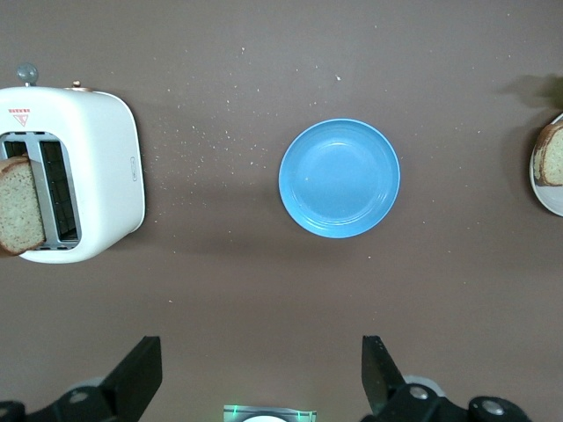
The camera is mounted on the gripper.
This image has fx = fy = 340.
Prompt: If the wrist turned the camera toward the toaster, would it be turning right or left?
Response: left

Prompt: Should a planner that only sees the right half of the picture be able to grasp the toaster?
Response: no

